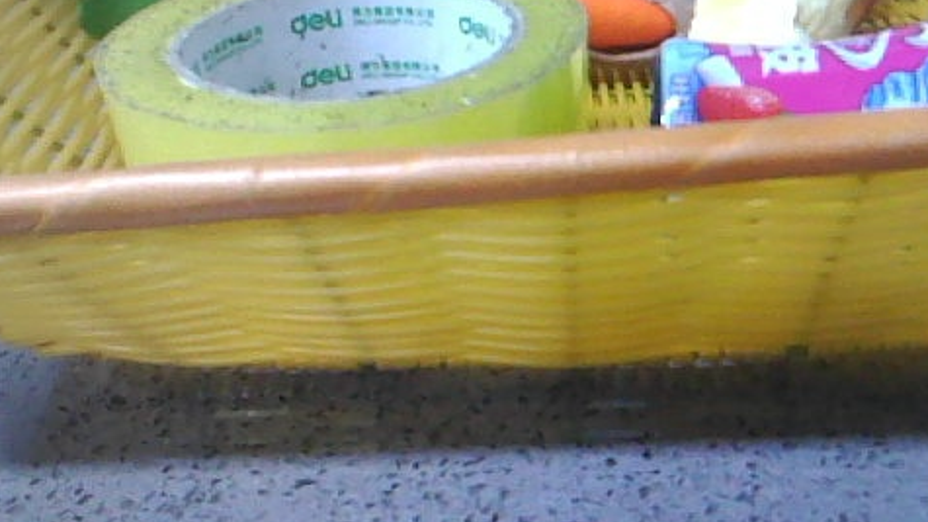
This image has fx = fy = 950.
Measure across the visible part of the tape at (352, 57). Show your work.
Actual size ≈ 10.5 cm
Opposite edges: (97, 71), (586, 40)
Size in pixels = √((586 − 97)² + (71 − 40)²) = 490 px
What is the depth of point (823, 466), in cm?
18.5
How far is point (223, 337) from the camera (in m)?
0.186
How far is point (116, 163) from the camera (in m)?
0.270
